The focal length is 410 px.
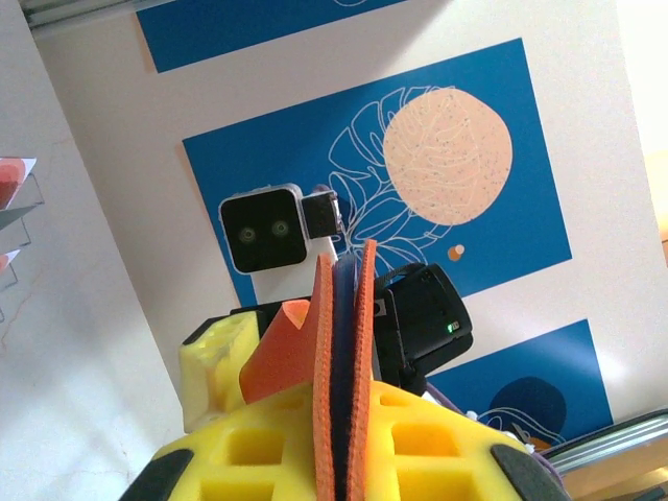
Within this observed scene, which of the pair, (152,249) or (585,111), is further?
(585,111)

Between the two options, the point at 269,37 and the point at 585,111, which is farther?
the point at 585,111

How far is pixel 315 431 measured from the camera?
0.066m

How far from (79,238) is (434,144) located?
0.577 metres

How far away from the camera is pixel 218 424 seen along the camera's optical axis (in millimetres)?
71

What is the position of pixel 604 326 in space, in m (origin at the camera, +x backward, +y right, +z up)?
(-0.836, 0.556, -0.157)

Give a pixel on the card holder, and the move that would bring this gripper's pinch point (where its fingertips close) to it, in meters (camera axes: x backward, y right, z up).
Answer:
(327, 344), offset (0.016, -0.003, 0.017)

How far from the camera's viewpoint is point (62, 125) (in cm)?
56.1

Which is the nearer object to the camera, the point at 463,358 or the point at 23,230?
the point at 23,230

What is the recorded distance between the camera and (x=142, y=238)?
27.11 inches

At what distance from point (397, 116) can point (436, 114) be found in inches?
2.89

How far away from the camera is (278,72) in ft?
2.259

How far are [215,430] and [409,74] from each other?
2.447 feet

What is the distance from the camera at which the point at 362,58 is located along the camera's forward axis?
2.306ft

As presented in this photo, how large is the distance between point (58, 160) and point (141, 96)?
0.646 ft

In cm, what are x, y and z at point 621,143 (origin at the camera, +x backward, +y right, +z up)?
(-78.8, 55.7, 20.7)

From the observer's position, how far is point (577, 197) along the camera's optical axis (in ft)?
2.591

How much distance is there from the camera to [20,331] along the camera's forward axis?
36.8 centimetres
